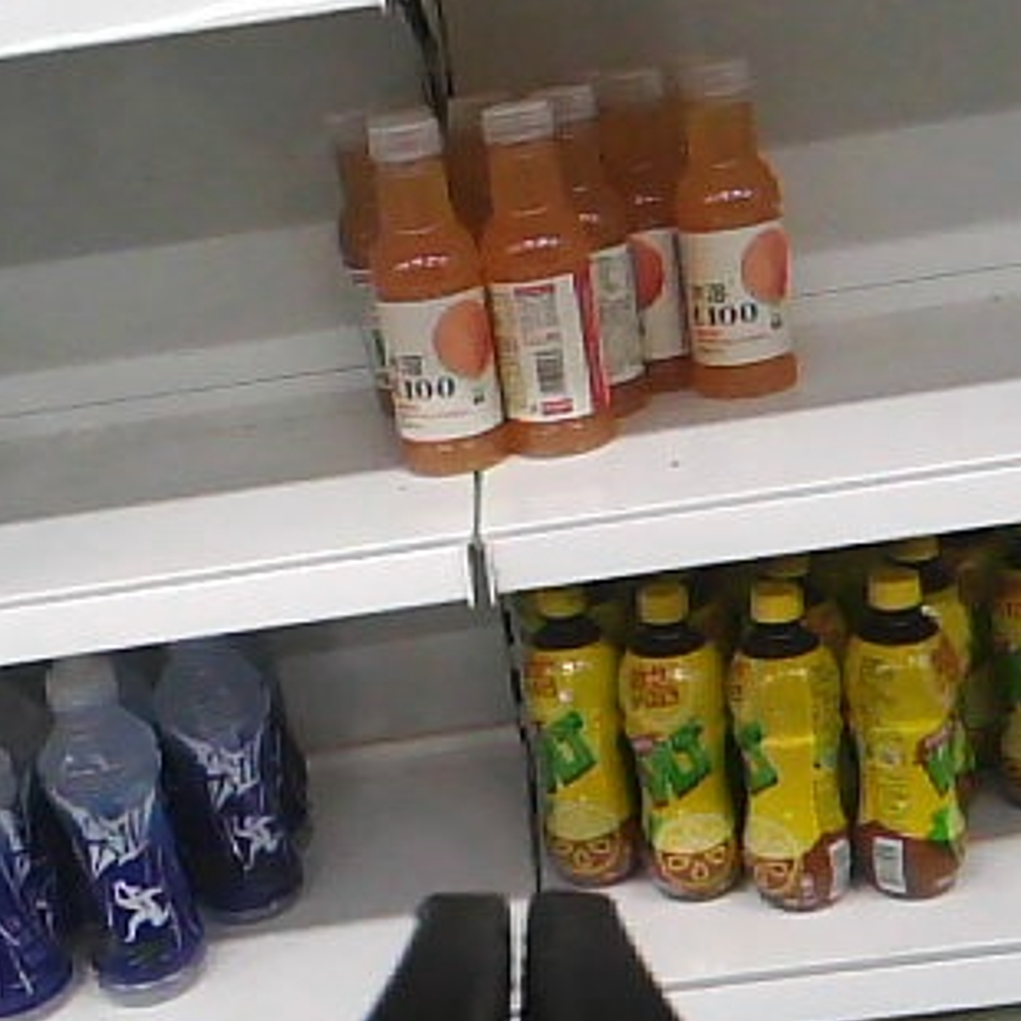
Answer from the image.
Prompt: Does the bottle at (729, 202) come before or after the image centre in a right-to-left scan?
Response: before

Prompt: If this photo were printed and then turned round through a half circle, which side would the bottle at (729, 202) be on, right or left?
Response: left

